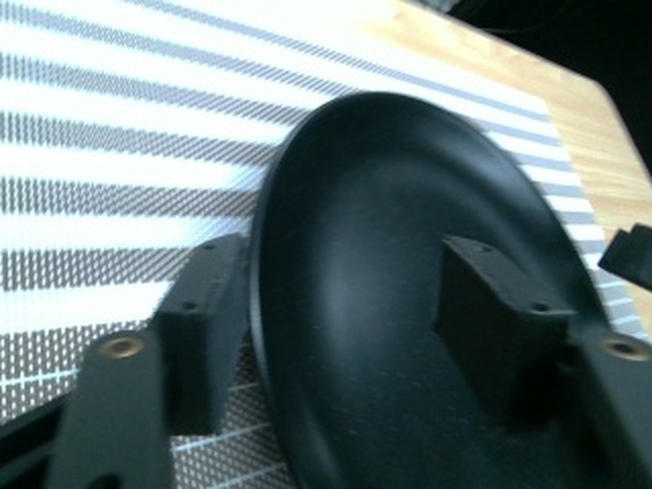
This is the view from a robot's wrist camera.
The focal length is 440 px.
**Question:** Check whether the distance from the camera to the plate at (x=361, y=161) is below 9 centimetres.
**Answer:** No.

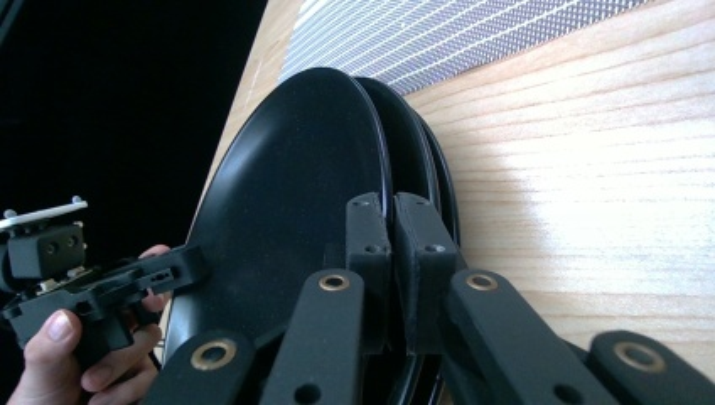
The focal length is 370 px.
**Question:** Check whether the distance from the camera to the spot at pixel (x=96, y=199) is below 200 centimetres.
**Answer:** Yes.

